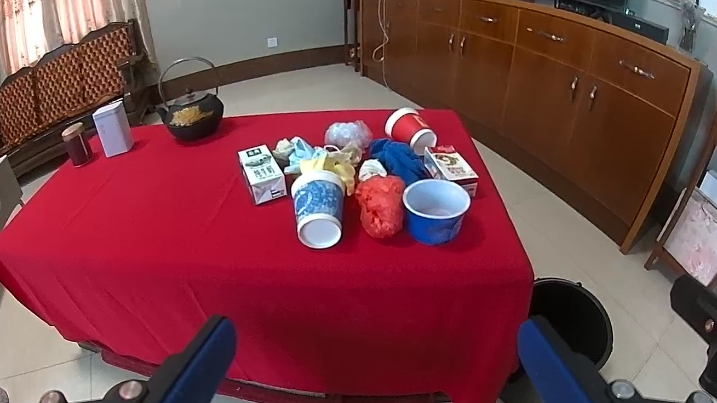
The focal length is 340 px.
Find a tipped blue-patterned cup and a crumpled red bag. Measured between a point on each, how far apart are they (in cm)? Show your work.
Tipped blue-patterned cup: at (318, 205), depth ≈ 40.1 cm
Crumpled red bag: at (381, 205), depth ≈ 40.8 cm
Offset across the image ≈ 7.6 cm
Depth offset = 40.8 - 40.1 = 0.7 cm
Straight-line distance = sqrt(offset across the image^2 + depth offset^2) = sqrt(7.6^2 + 0.7^2) = 7.6 cm
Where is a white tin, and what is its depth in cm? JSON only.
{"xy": [114, 131], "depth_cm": 63.4}
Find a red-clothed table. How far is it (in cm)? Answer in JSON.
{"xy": [154, 243], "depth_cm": 42.7}
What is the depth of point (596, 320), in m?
0.59
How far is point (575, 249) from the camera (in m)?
1.06
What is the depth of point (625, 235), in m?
1.02
